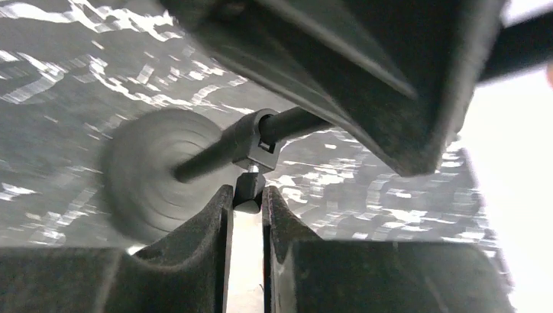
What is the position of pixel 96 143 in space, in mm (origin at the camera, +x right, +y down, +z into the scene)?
(-134, -9, 240)

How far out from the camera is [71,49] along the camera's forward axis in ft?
0.80

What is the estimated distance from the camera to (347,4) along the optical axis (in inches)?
2.61

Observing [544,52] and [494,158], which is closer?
[544,52]

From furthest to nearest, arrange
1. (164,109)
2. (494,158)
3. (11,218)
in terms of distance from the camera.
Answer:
1. (494,158)
2. (164,109)
3. (11,218)

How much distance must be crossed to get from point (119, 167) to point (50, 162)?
45mm

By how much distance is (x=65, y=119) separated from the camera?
0.23 metres

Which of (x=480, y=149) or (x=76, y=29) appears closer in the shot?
(x=76, y=29)

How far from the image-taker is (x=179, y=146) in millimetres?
270

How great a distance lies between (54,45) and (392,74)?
26.2 cm

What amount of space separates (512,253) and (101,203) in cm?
58.2

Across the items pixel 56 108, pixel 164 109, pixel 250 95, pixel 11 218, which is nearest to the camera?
pixel 11 218

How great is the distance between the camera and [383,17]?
6.5cm

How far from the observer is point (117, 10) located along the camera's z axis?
0.888ft

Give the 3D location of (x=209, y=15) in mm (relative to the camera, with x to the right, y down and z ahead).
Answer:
(-15, -32, 74)

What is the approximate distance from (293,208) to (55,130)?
0.21 metres

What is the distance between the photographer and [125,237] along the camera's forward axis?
0.778ft

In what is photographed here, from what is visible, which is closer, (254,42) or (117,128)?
(254,42)

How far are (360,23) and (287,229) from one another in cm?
5.5

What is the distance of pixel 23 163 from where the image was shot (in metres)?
0.21

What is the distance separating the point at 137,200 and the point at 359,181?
0.24 m

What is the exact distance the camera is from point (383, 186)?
1.306ft

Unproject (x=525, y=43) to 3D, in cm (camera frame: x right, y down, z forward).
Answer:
(4.8, -2.2, 6.4)
